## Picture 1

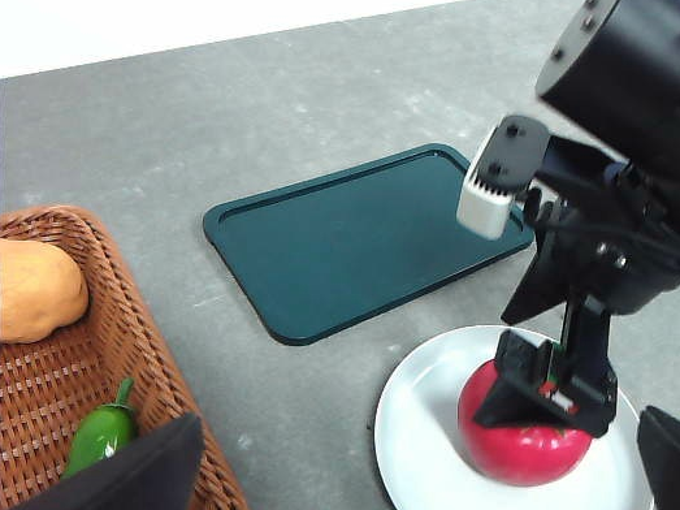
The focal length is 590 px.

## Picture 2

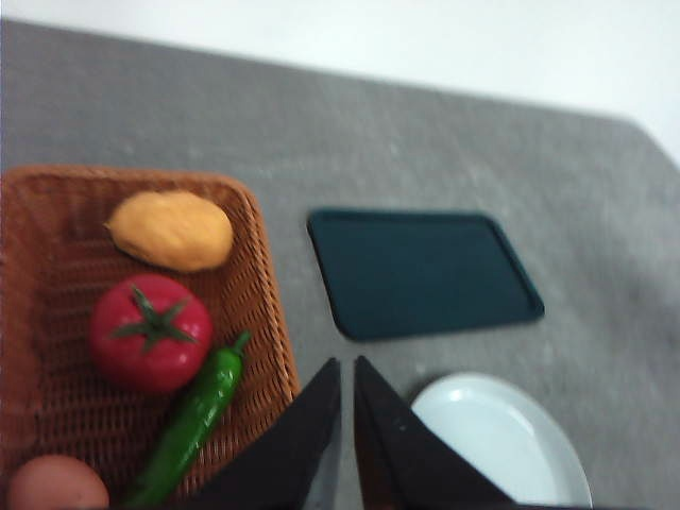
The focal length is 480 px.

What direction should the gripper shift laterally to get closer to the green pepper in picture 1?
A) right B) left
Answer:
B
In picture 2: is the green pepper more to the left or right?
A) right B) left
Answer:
B
